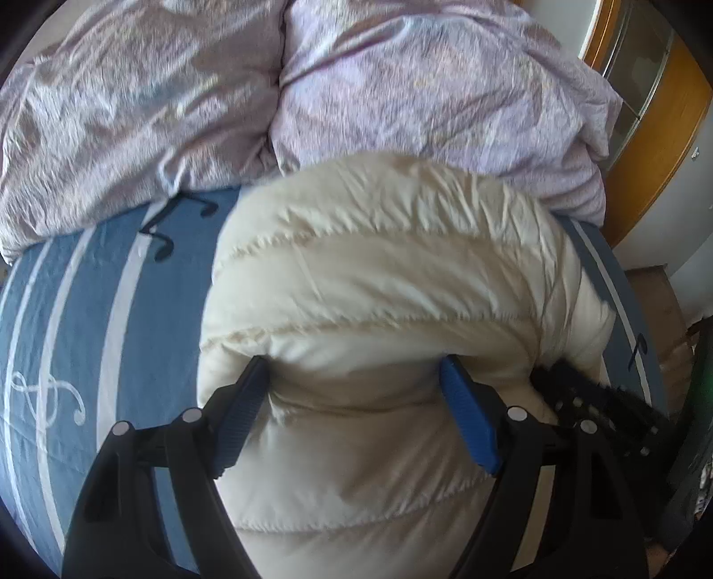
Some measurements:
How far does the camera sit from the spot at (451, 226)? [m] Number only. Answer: 0.128
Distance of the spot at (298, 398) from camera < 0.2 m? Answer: yes
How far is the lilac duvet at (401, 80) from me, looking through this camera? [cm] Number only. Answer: 21.7
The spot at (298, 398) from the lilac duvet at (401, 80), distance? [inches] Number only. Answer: 11.4
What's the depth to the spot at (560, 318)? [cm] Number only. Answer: 13.5
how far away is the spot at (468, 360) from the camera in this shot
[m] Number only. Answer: 0.116
